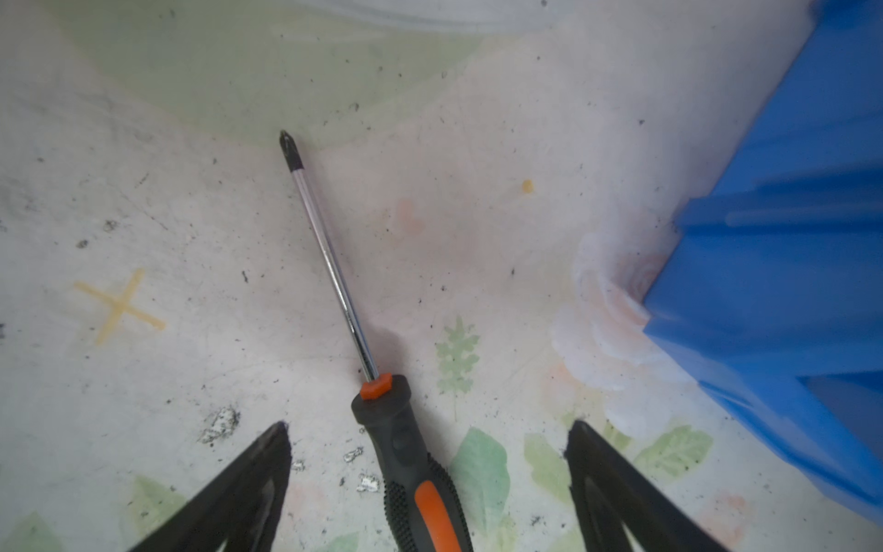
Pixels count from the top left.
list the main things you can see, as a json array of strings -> ["screwdriver", "blue plastic object", "leaf-patterned surface", "gripper fingers"]
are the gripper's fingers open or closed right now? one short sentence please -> the gripper's fingers are open, with a gap between them.
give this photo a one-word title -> screwdriver
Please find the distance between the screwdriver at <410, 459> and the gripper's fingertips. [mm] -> 42
